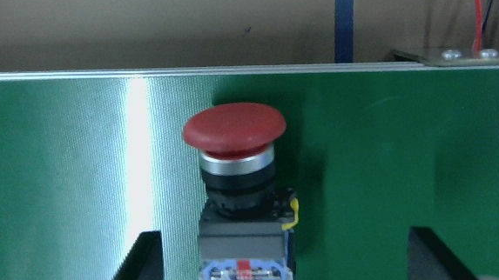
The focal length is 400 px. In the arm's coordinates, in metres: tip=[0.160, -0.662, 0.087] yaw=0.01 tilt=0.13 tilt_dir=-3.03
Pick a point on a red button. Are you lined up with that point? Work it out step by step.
Red button: pixel (235, 129)
Spot straight below the gripper: (283, 241)
Gap right in the image ≈ -0.018 m
Gap up in the image ≈ 0.046 m
Image right, in the arm's axes = (cos(yaw), sin(yaw)) = (cos(0.01), sin(0.01)) = (1.000, 0.010)
Image up, in the arm's axes = (-sin(yaw), cos(yaw)) = (-0.010, 1.000)
Move = gap right * image right + gap up * image up = -0.018 * (1.000, 0.010) + 0.046 * (-0.010, 1.000) = (-0.018, 0.046) m
Goal = tip + move = (0.160, -0.662) + (-0.018, 0.046) = (0.142, -0.616) m
Length of the move = sqrt((-0.018)^2 + 0.046^2) = 0.049 m
Lined up (within 0.02 m)? 0.049 >= 0.02, so no
